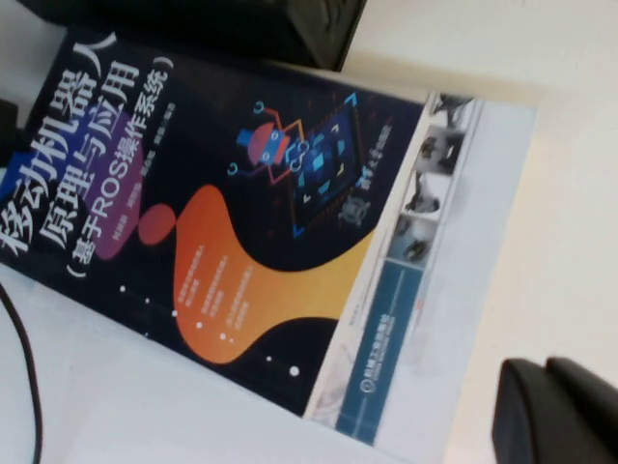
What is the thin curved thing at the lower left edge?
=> A dark cable
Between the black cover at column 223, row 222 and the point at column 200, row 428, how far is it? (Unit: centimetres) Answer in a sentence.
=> Taking depth into account, the point at column 200, row 428 and the black cover at column 223, row 222 are 12.3 centimeters apart.
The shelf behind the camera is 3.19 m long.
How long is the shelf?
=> The shelf is 3.19 m long.
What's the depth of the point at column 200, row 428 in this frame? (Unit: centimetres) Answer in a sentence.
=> Relative to the camera, the point at column 200, row 428 sits at a depth of 34.1 centimeters.
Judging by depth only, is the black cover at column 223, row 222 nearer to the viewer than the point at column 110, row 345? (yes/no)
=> Yes.
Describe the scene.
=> A dark book with a white Chinese title and an orange design lies at an angle on a pale surface. It partly covers another book with a white and blue cover. Black objects show at the top and bottom right, and a thin dark cable is at the left edge.
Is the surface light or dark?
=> The surface is light.
